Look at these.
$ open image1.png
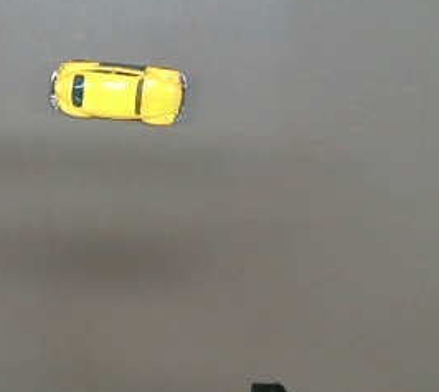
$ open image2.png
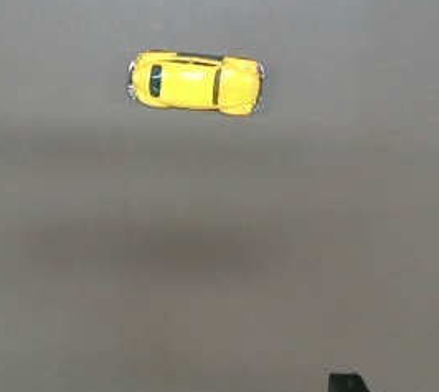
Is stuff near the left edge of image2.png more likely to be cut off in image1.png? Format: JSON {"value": "yes"}
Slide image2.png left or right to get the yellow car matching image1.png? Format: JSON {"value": "left"}
